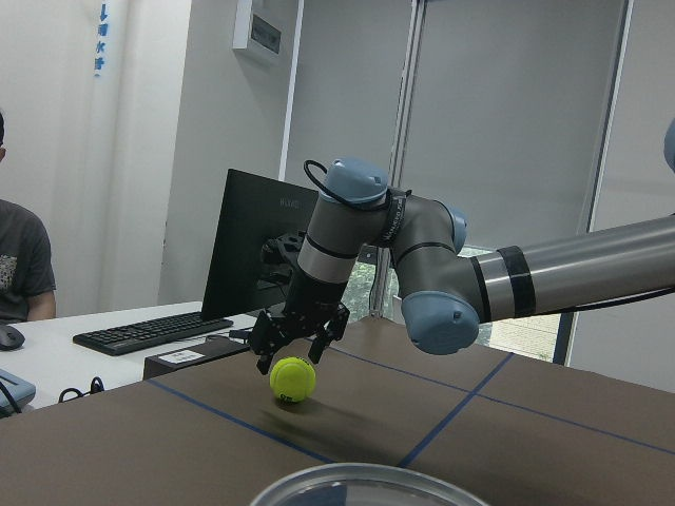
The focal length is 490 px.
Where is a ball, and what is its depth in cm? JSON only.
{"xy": [291, 376], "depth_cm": 71.5}
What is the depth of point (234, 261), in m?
1.042
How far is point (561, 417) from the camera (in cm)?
82.0
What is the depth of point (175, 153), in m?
2.178
